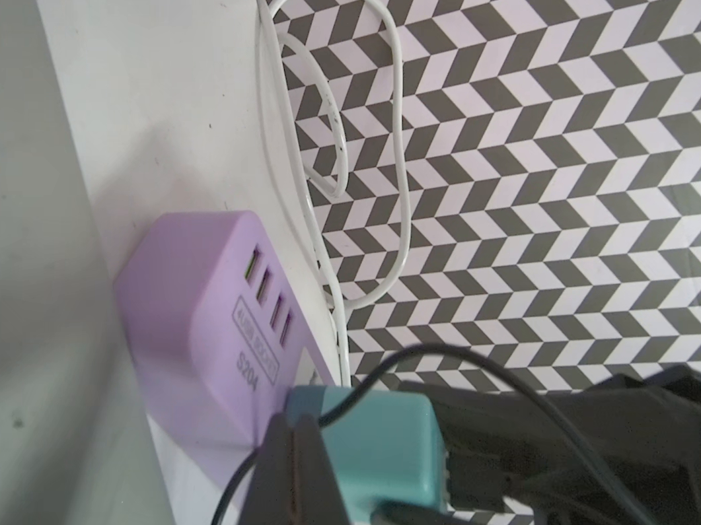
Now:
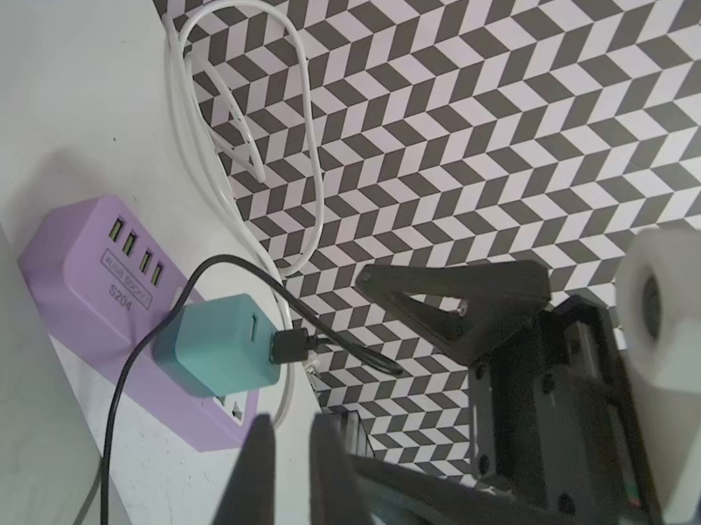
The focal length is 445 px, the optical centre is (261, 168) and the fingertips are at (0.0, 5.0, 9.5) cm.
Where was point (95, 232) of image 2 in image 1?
[231, 270]
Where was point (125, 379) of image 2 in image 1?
[235, 489]
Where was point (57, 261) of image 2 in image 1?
[179, 316]
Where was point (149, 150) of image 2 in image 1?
[240, 144]
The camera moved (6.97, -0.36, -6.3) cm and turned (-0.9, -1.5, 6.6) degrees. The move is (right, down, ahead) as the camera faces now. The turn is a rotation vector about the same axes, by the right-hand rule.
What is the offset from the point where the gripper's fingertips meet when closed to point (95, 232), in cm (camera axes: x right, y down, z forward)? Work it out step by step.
In image 1: (231, 270)
Lens distortion: small
Without the rotation = (231, 270) rotated by (0.9, 1.5, -6.6) degrees = (254, 265)
Parallax in x = 254 - 95 = 159 px
Pixels from centre = 254 - 261 = -7 px
Depth = (focal length * move right - pixels from centre * move ahead) / parallax = (445 * 6.97 - (-7) * (-6.3)) / 159 = (3101.65 - 44.1) / 159 = 3057.55 / 159 = 19.2 cm
Right of the camera ≈ -7.2 cm
Down from the camera ≈ 2.6 cm
Offset = (right, down, depth) - fingertips = (-7.2, 2.6, 19.2) - (0.0, 5.0, 9.5) = (-7.2, -2.4, 9.7) cm
Would the fingertips close on that exact spot? no
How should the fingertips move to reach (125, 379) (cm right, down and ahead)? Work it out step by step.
In image 1: (235, 489)
Lens distortion: small
Without the rotation = (235, 489) rotated by (0.9, 1.5, -6.6) degrees = (283, 479)
Parallax in x = 283 - 125 = 158 px
Pixels from centre = 283 - 261 = 22 px
Depth = (focal length * move right - pixels from centre * move ahead) / parallax = (445 * 6.97 - 22 * (-6.3)) / 158 = (3101.65 - (-138.6)) / 158 = 3240.25 / 158 = 20.5 cm
Right of the camera ≈ -6.3 cm
Down from the camera ≈ 9.1 cm
Offset = (right, down, depth) - fingertips = (-6.3, 9.1, 20.5) - (0.0, 5.0, 9.5) = (-6.3, 4.1, 11.0) cm
Would the fingertips close on that exact spot? no
